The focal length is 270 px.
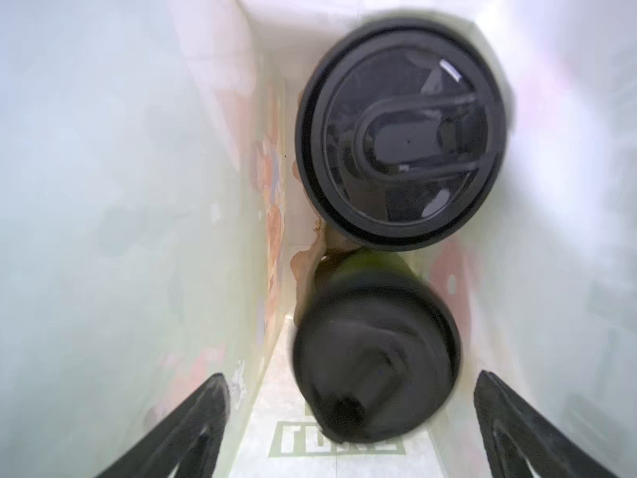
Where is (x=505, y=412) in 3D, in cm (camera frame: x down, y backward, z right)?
(4.1, -6.3, 4.8)

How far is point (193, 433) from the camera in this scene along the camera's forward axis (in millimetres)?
85

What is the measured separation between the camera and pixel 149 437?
71mm

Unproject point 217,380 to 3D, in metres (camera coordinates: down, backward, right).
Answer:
(0.046, -0.098, -0.034)

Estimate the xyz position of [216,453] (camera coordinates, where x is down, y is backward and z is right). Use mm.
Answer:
(68, -97, -34)

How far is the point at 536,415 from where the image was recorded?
5.6cm

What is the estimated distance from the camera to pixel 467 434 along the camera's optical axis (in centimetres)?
8.0

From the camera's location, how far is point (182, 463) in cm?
8.5

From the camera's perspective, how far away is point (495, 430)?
0.067 m

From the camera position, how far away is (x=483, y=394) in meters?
0.075

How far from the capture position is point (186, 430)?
81 mm

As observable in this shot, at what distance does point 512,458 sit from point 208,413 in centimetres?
8.9

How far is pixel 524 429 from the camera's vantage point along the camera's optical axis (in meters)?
0.056
